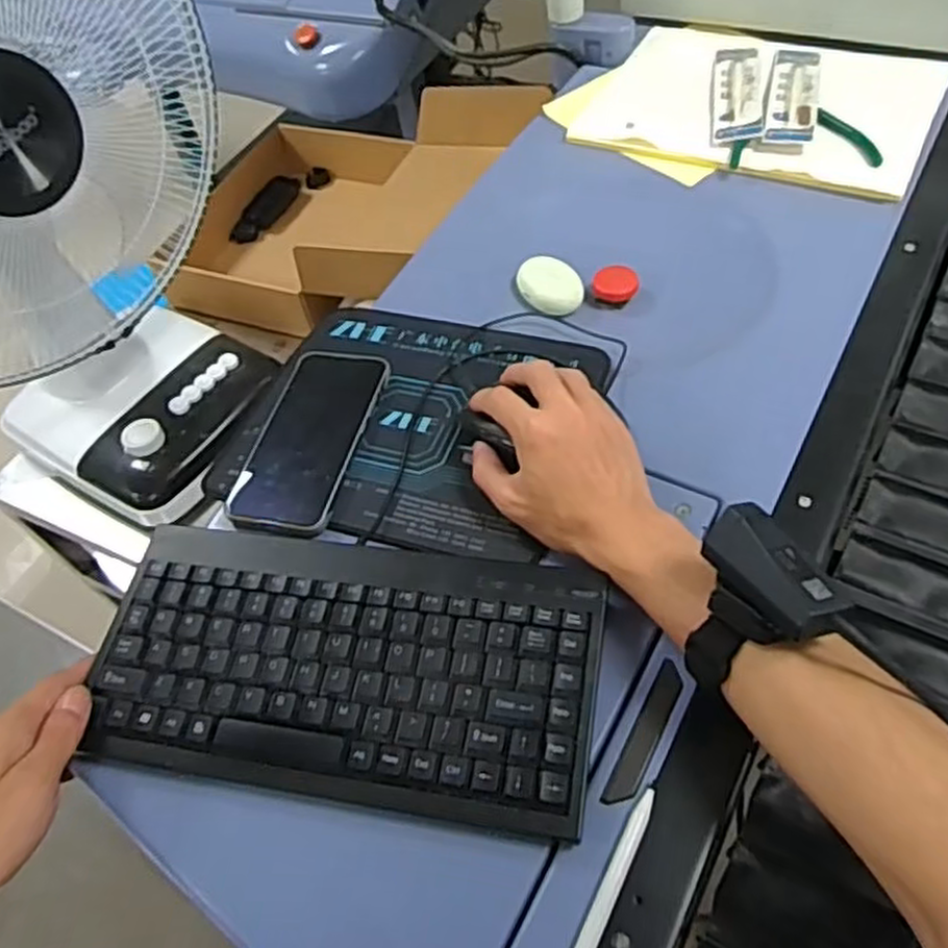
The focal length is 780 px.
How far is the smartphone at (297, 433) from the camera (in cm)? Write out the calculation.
Edge pixels: (338, 354), (266, 530)
Physical size parallel to the image plane ≈ 13.8 cm
Apparent size = √((338 − 266)² + (530 − 354)²) = 190 px
Depth = focal length × physical size / apparent size = 780 × 13.8 / 190 = 56.7 cm
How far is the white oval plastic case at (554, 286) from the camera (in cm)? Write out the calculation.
Edge pixels: (514, 286), (584, 286)
Physical size parallel to the image plane ≈ 6.0 cm
Apparent size = 584 − 514 = 70 px
Depth = focal length × physical size / apparent size = 780 × 6.0 / 70 = 66.9 cm
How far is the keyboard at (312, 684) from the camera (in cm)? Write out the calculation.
Edge pixels: (97, 650), (591, 707)
Physical size parallel to the image plane ≈ 28.6 cm
Apparent size = √((591 − 97)² + (707 − 650)²) = 497 px
Depth = focal length × physical size / apparent size = 780 × 28.6 / 497 = 44.9 cm
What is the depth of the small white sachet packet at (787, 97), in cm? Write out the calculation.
Edge pixels: (797, 50), (787, 144)
Physical size parallel to the image plane ≈ 9.3 cm
Apparent size = √((797 − 787)² + (144 − 50)²) = 95 px
Depth = focal length × physical size / apparent size = 780 × 9.3 / 95 = 76.4 cm
